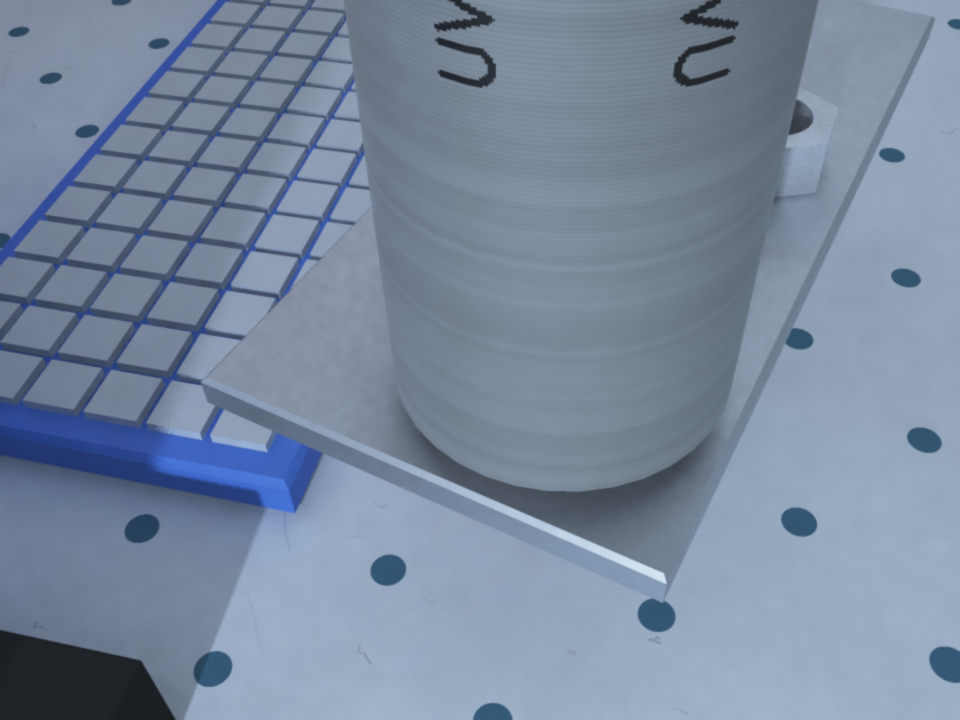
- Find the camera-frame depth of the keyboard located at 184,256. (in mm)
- Around 327 millimeters.
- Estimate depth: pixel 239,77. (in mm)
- Around 398 millimeters.
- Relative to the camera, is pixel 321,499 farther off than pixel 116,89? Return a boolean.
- False
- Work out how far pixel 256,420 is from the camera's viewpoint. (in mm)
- Around 196 millimeters.
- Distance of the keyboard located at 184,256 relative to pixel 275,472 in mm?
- Around 97 millimeters.
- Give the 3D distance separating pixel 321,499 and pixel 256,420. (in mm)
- Around 85 millimeters.
